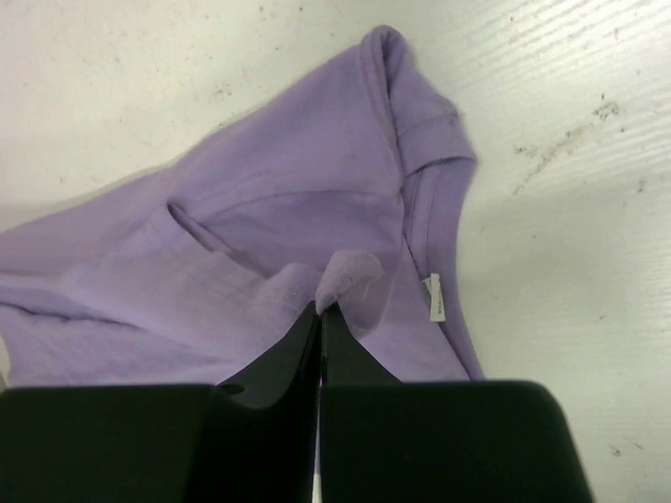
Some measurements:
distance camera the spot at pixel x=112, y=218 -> Roughly 13.2 inches
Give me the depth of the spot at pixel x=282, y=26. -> Roughly 9.0 inches
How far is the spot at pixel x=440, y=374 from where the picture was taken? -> Roughly 9.1 inches
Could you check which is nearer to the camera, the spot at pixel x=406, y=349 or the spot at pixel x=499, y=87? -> The spot at pixel x=499, y=87
